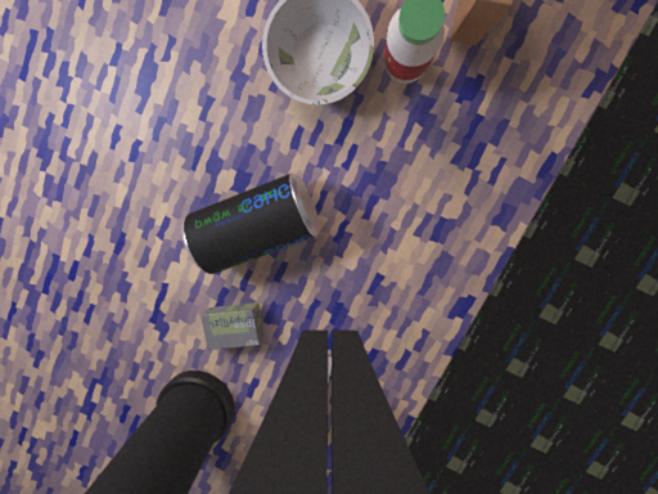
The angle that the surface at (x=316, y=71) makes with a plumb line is 90 degrees.
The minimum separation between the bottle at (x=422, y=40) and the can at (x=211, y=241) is 12.8cm.
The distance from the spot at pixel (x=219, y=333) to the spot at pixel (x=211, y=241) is 11.9cm.
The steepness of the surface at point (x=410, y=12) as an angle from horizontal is 0 degrees.
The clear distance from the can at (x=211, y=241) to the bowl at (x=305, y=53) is 6.5cm.
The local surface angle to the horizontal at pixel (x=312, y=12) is 58 degrees.
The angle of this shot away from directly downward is 13 degrees.
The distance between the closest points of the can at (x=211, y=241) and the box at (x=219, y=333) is 4.7cm.
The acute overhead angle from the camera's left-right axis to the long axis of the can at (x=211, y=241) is 21 degrees.
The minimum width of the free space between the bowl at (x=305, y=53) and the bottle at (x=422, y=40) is 1.0cm.
